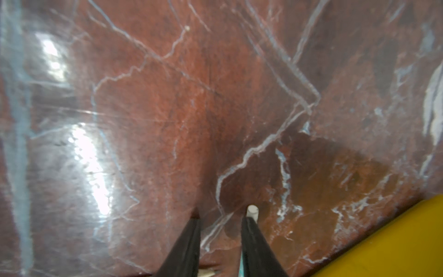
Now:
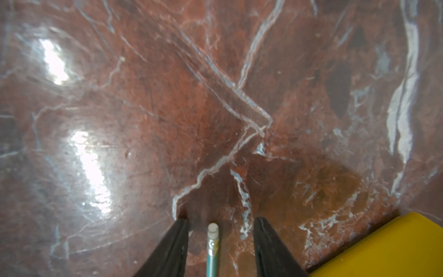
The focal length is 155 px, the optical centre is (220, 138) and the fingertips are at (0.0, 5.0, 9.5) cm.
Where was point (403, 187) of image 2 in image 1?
[431, 170]
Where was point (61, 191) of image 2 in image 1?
[111, 169]
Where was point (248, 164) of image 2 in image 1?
[292, 144]
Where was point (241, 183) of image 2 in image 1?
[284, 163]
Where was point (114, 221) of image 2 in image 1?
[159, 202]
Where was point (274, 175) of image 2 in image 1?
[316, 155]
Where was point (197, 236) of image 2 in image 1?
[236, 219]
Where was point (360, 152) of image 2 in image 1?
[396, 133]
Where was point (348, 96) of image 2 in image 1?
[392, 74]
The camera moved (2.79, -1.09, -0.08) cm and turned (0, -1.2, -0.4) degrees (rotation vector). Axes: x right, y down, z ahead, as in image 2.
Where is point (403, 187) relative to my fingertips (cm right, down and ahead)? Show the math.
In image 1: (431, 170)
Lens distortion: small
Corrected for the turn = (431, 170) rotated by (0, 1.2, 0.4) degrees = (440, 172)
Parallax in x = 440 - 403 = 37 px
Pixels from centre = 440 - 220 = 220 px
Depth = (focal length * move right - pixels from centre * move ahead) / parallax = (155 * 2.79 - 220 * (-0.08)) / 37 = (432.45 - (-17.6)) / 37 = 450.05 / 37 = 12.2 cm
Right of the camera: about 14.5 cm
Down from the camera: about 3.7 cm
Offset = (right, down, depth) - fingertips = (14.5, 3.7, 12.2) - (0.0, 5.0, 9.5) = (14.5, -1.3, 2.7) cm
Would closing now pinch that exact spot? no
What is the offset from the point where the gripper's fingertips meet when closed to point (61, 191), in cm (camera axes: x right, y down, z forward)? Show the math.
In image 1: (111, 169)
Lens distortion: small
Corrected for the turn = (111, 169) rotated by (0, 1.2, 0.4) degrees = (116, 168)
Parallax in x = 116 - 61 = 55 px
Pixels from centre = 116 - 220 = -104 px
Depth = (focal length * move right - pixels from centre * move ahead) / parallax = (155 * 2.79 - (-104) * (-0.08)) / 55 = (432.45 - 8.32) / 55 = 424.13 / 55 = 7.7 cm
Right of the camera: about -8.0 cm
Down from the camera: about 2.5 cm
Offset = (right, down, depth) - fingertips = (-8.0, 2.5, 7.7) - (0.0, 5.0, 9.5) = (-8.0, -2.5, -1.8) cm
Would closing now pinch that exact spot? no
